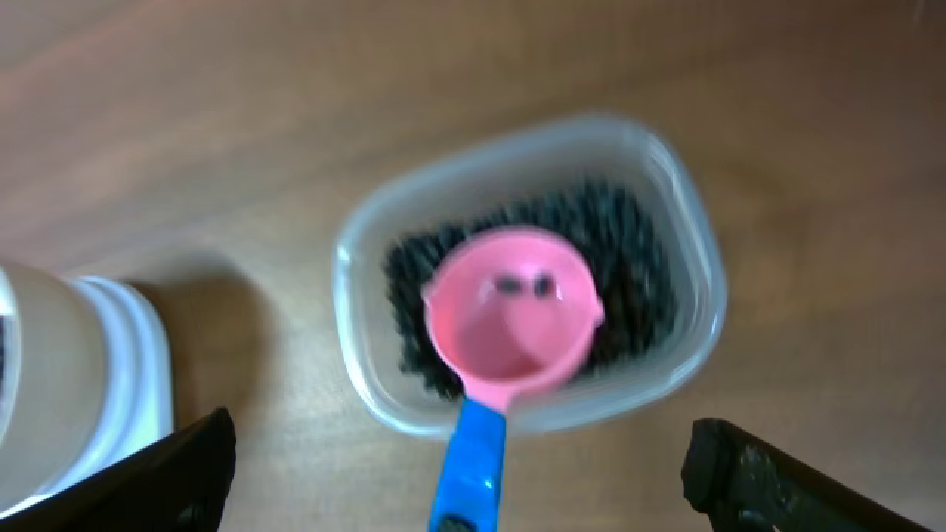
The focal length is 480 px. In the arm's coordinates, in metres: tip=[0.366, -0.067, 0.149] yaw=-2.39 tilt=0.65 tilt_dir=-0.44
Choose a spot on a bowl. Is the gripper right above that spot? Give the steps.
Bowl: pixel (602, 147)
Going straight down, the gripper lands at: (536, 394)
Offset right in the image ≈ 0.029 m
Offset up in the image ≈ 0.103 m
Image right, in the arm's axes = (cos(yaw), sin(yaw)) = (cos(-2.39), sin(-2.39)) = (-0.731, -0.683)
Image up, in the arm's axes = (-sin(yaw), cos(yaw)) = (0.683, -0.731)
Move = offset right · image right + offset up · image up = 0.029 · (-0.731, -0.683) + 0.103 · (0.683, -0.731) = (0.049, -0.095) m
New position = tip + move = (0.366, -0.067) + (0.049, -0.095) = (0.415, -0.162) m
Distance to move = √(0.049² + (-0.095)²) = 0.107 m
Lined up (within 0.02 m)? 0.107 ≥ 0.02, so no
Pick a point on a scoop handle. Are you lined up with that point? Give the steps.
Scoop handle: pixel (470, 478)
Going straight down, the gripper lands at: (536, 394)
Offset right in the image ≈ -0.023 m
Offset up in the image ≈ -0.030 m
Image right, in the arm's axes = (cos(yaw), sin(yaw)) = (cos(-2.39), sin(-2.39)) = (-0.731, -0.683)
Image up, in the arm's axes = (-sin(yaw), cos(yaw)) = (0.683, -0.731)
Move = offset right · image right + offset up · image up = -0.023 · (-0.731, -0.683) + (-0.030) · (0.683, -0.731) = (-0.004, 0.038) m
New position = tip + move = (0.366, -0.067) + (-0.004, 0.038) = (0.362, -0.029) m
Distance to move = √((-0.004)² + 0.038²) = 0.038 m
Lined up (within 0.02 m)? 0.038 ≥ 0.02, so no
